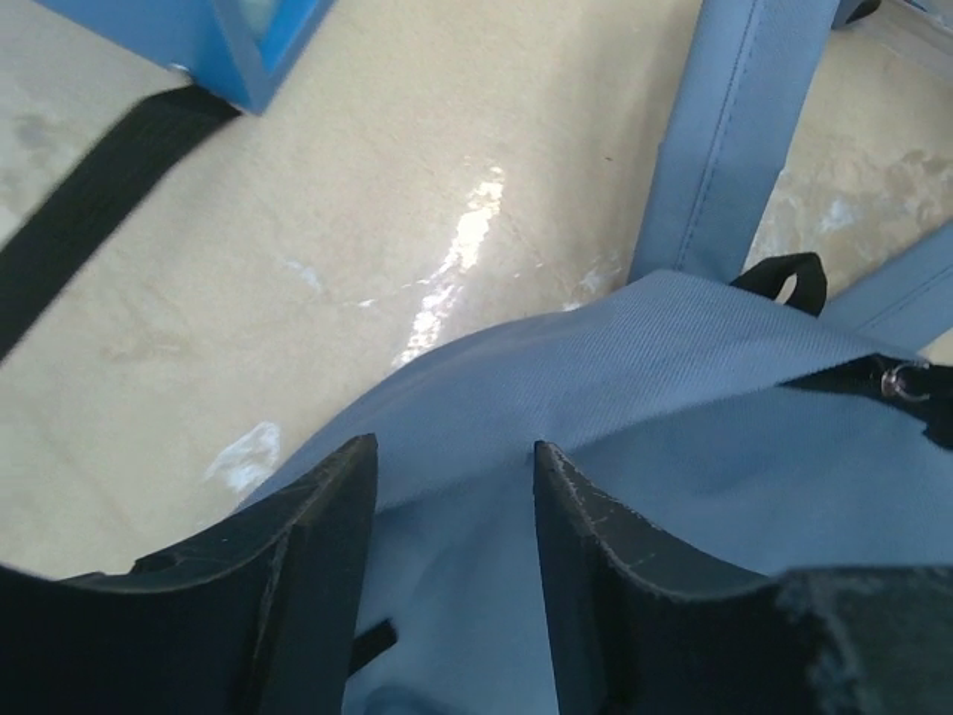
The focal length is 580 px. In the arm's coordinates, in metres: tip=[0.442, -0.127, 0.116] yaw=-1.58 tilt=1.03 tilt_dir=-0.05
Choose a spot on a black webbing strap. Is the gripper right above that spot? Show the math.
Black webbing strap: pixel (170, 122)
Where the gripper would land: (451, 460)
Gap right in the picture ~ -0.120 m
Gap up in the picture ~ 0.143 m
Picture right, in the arm's axes = (cos(yaw), sin(yaw)) = (cos(-1.58), sin(-1.58)) = (-0.009, -1.000)
Picture up, in the arm's axes = (-sin(yaw), cos(yaw)) = (1.000, -0.009)
Move = gap right * picture right + gap up * picture up = -0.120 * (-0.009, -1.000) + 0.143 * (1.000, -0.009) = (0.144, 0.119) m
Goal = tip + move = (0.442, -0.127) + (0.144, 0.119) = (0.586, -0.008) m
Length of the move = sqrt(0.144**2 + 0.119**2) = 0.187 m
Lined up (within 0.02 m)? 0.187 >= 0.02, so no
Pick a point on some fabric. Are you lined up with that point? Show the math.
Fabric: pixel (755, 48)
Where the gripper would land: (451, 460)
Gap right in the picture ~ 0.099 m
Gap up in the picture ~ 0.134 m
Picture right, in the arm's axes = (cos(yaw), sin(yaw)) = (cos(-1.58), sin(-1.58)) = (-0.009, -1.000)
Picture up, in the arm's axes = (-sin(yaw), cos(yaw)) = (1.000, -0.009)
Move = gap right * picture right + gap up * picture up = 0.099 * (-0.009, -1.000) + 0.134 * (1.000, -0.009) = (0.133, -0.100) m
Goal = tip + move = (0.442, -0.127) + (0.133, -0.100) = (0.575, -0.227) m
Length of the move = sqrt(0.133**2 + (-0.100)**2) = 0.166 m
Lined up (within 0.02 m)? 0.166 >= 0.02, so no
